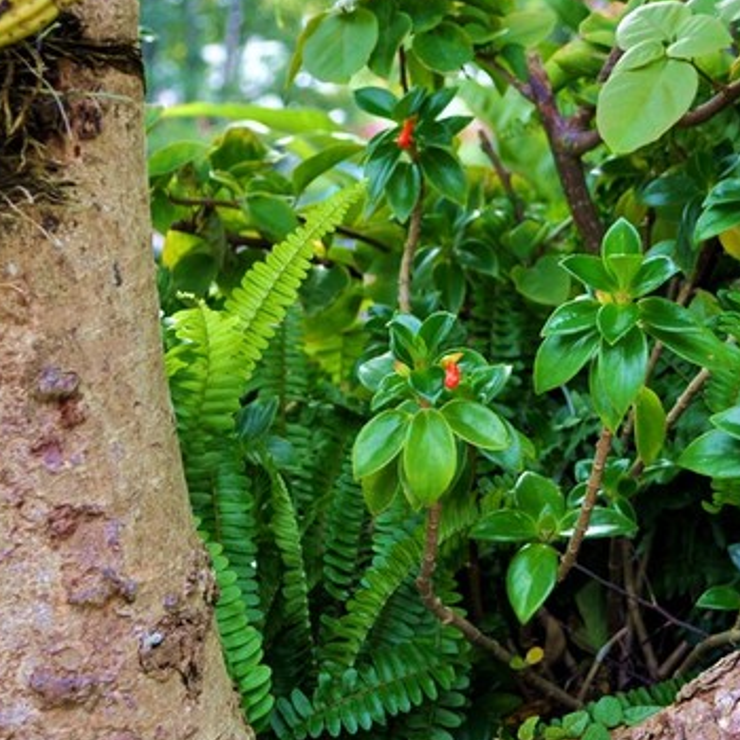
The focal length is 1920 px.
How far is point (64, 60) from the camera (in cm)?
91.3
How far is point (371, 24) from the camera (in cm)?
120.7
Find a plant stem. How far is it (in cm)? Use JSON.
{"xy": [468, 624], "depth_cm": 108.9}
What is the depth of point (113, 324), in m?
0.930
